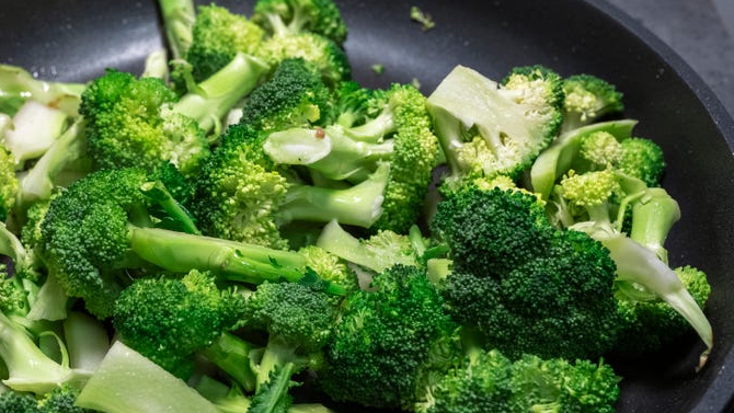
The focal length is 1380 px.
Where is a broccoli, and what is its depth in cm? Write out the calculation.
Pixel: (139, 243)
Edges: (45, 228), (306, 270)
Size in pixels = √((306 − 45)² + (270 − 228)²) = 264 px
Real size ≈ 8.1 cm
Distance = focal length × real size ÷ size in pixels = 1380 × 8.1 ÷ 264 = 42.3 cm
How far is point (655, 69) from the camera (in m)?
0.47
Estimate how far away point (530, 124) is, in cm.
45.9
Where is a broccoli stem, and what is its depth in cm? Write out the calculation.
Pixel: (215, 256)
Edges: (129, 239), (305, 270)
Size in pixels = √((305 − 129)² + (270 − 239)²) = 179 px
Real size ≈ 5.5 cm
Distance = focal length × real size ÷ size in pixels = 1380 × 5.5 ÷ 179 = 42.4 cm
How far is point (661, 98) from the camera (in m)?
0.47
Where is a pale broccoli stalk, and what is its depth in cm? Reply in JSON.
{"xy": [161, 410], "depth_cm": 40.4}
